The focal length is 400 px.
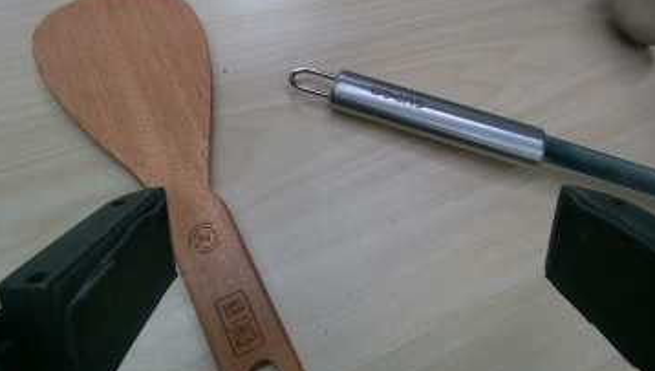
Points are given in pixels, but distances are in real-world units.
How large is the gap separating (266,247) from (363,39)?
0.129 metres

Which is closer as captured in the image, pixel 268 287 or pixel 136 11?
pixel 268 287

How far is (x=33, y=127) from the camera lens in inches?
6.63

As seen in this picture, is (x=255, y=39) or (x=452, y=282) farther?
(x=255, y=39)

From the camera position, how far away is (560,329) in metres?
0.160

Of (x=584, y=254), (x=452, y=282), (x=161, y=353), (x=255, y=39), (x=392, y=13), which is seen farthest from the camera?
(x=392, y=13)

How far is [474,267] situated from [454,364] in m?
0.040

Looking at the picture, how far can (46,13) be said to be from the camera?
7.75 inches

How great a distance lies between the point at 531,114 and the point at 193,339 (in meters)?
0.193

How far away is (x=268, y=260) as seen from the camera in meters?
0.157

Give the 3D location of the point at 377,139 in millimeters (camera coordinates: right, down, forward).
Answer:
(24, -22, 189)

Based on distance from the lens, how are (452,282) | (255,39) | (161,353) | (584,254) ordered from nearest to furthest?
(584,254)
(161,353)
(452,282)
(255,39)

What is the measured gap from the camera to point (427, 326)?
15.4cm

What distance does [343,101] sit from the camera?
185 mm

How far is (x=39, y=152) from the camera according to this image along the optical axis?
0.164 m

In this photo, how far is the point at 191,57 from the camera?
0.620 feet

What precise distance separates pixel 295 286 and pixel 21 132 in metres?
0.136

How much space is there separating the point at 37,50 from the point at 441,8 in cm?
21.7

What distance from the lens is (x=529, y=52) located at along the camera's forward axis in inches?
9.09

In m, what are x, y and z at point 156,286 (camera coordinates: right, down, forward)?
(-0.036, 0.021, 0.084)

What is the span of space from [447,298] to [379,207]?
4.6cm

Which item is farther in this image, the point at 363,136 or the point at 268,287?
the point at 363,136

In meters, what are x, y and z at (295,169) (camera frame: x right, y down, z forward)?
(-0.014, -0.007, 0.176)
